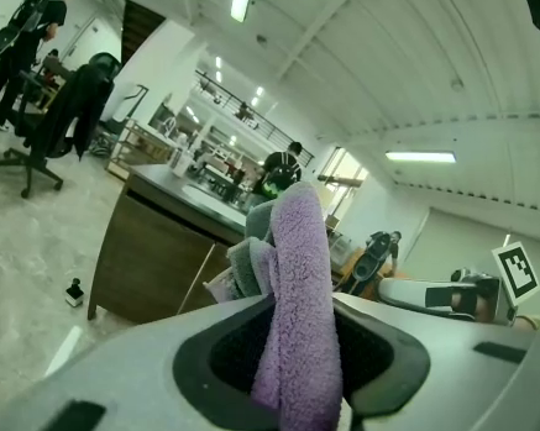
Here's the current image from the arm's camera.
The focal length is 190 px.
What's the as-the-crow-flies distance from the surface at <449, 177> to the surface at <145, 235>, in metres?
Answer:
about 4.266 metres
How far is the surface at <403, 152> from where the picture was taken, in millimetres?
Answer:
about 2369 millimetres
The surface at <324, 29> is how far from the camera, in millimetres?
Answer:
about 1574 millimetres
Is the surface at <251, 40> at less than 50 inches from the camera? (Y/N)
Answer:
N
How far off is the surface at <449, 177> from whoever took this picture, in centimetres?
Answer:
about 251.9 centimetres
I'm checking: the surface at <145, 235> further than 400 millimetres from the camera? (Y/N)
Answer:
Y
